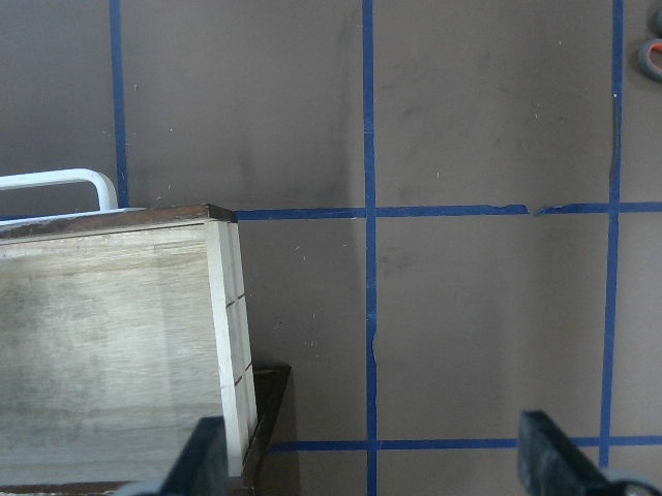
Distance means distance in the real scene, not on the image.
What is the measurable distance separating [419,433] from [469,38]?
1.278 ft

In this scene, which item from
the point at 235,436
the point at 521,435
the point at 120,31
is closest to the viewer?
the point at 521,435

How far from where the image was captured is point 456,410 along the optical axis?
485 millimetres

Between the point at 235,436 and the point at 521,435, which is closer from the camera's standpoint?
the point at 521,435

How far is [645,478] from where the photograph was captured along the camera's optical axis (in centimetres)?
48.9

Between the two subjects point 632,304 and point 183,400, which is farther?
point 632,304

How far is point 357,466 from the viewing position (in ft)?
1.61

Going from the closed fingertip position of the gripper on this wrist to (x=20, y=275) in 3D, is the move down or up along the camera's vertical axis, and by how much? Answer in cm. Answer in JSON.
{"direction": "up", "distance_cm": 3.9}

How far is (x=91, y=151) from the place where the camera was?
466 mm

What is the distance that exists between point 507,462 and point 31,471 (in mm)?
429

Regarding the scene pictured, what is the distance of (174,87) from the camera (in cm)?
45.9

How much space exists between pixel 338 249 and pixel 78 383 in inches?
9.77

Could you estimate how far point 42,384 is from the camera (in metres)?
0.36

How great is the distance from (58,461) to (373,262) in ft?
1.01

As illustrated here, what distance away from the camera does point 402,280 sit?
1.554 feet

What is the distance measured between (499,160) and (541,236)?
85mm

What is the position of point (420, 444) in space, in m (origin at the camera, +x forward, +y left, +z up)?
(0.489, -0.090, -0.199)

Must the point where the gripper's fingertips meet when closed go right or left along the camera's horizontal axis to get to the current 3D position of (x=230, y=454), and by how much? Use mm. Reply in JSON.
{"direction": "left", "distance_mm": 79}

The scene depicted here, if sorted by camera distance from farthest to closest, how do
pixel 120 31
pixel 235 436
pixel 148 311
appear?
pixel 120 31
pixel 148 311
pixel 235 436

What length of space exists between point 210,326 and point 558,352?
34.1cm

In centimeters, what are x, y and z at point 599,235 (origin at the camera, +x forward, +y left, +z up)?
(46.7, -26.0, 1.4)

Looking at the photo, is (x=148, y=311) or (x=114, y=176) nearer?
(x=148, y=311)

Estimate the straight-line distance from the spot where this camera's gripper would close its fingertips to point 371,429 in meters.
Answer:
0.35

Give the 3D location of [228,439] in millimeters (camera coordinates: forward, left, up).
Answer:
(313, 68, -124)

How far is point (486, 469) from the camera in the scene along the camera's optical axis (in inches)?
19.31

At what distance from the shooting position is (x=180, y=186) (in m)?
0.47

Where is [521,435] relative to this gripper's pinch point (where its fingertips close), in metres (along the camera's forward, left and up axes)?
(-0.018, -0.044, 0.003)
